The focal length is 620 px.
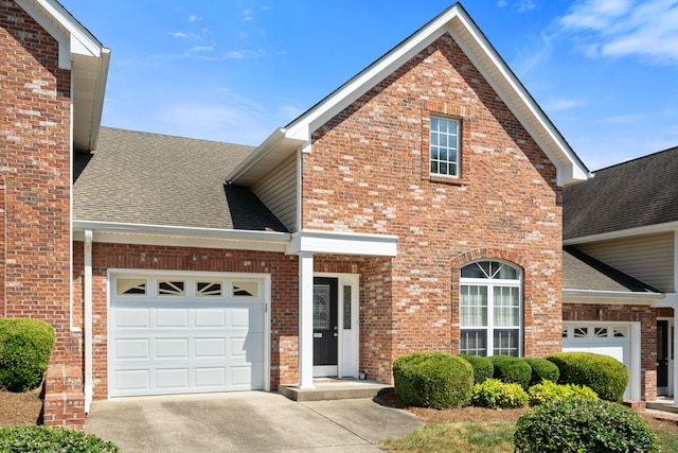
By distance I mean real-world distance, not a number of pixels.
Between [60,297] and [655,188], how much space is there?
17424 millimetres

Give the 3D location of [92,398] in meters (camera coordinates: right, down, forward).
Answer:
(-4.66, 3.25, 11.77)

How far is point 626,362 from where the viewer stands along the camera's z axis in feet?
60.4

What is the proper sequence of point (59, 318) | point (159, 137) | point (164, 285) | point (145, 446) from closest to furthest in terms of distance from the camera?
point (145, 446)
point (59, 318)
point (164, 285)
point (159, 137)

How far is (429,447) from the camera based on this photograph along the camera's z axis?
30.6 feet

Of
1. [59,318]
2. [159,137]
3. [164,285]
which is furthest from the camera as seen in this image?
[159,137]

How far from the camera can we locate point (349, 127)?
13.5 metres

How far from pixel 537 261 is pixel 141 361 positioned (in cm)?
950

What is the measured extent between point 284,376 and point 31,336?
18.2 ft

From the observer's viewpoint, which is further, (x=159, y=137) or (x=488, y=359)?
(x=159, y=137)

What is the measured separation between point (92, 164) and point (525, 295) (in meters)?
10.8

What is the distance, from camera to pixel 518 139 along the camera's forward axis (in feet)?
50.6

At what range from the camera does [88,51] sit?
10430 millimetres

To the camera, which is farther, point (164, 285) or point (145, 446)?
point (164, 285)

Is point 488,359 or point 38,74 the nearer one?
point 38,74

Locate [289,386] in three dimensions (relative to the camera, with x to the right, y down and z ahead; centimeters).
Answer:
(-102, 330, 1282)

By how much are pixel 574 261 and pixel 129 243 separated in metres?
13.7

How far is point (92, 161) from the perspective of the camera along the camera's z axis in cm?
1487

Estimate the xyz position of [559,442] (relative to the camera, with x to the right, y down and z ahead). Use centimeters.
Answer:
(258, 252, 726)

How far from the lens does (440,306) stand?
14.0 meters

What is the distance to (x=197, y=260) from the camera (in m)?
12.8

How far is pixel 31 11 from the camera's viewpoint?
10.5 metres

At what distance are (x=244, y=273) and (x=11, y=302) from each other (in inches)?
179
